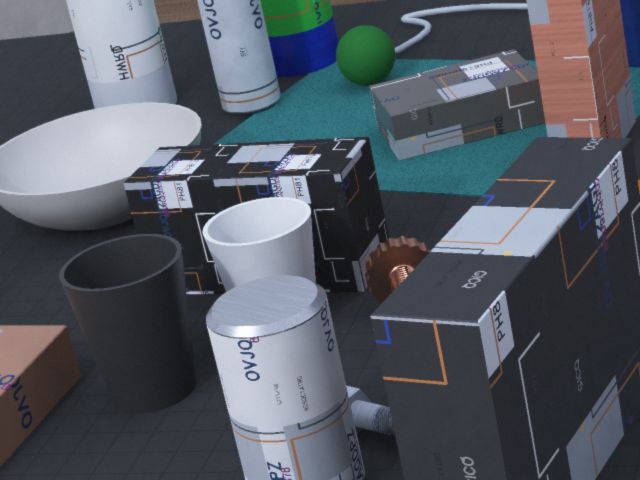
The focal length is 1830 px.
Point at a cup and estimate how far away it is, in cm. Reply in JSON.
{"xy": [135, 318], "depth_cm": 111.6}
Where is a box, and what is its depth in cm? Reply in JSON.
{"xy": [458, 104], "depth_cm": 143.7}
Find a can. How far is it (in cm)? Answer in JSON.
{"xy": [284, 381], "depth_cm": 96.5}
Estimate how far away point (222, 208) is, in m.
1.26
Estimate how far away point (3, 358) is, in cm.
117.2
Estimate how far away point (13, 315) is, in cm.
132.7
